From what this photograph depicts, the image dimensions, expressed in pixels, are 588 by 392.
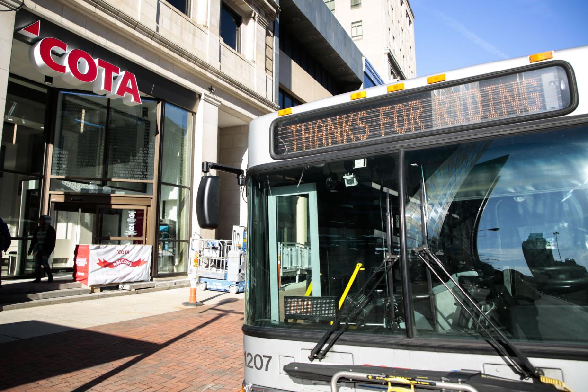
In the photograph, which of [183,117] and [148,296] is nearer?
[148,296]

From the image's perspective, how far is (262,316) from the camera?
9.51ft

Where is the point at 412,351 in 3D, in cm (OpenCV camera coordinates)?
(67, 88, 232)

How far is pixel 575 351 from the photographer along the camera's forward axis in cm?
204

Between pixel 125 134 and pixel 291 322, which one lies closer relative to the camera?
pixel 291 322

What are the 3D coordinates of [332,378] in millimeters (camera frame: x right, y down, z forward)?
(210, 992, 2232)

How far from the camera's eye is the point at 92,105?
43.7 ft

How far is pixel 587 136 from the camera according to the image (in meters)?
2.27

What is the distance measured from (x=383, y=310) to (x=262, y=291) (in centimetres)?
89

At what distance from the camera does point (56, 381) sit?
470 cm

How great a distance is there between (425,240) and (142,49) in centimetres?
1270

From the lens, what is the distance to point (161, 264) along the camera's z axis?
13484 mm

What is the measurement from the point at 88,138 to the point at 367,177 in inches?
503

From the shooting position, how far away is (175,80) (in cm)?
1402

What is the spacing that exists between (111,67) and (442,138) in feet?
37.6

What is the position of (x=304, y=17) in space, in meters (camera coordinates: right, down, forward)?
(0.55, -9.21, 21.17)

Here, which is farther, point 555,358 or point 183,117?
point 183,117

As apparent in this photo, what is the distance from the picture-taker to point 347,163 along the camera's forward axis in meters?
2.81

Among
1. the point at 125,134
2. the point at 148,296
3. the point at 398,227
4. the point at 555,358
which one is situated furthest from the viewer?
the point at 125,134

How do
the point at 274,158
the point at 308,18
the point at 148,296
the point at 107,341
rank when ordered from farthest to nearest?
the point at 308,18 > the point at 148,296 > the point at 107,341 > the point at 274,158

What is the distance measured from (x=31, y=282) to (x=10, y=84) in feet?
19.5

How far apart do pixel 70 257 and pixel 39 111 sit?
4.84 metres

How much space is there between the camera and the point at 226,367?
5.37m
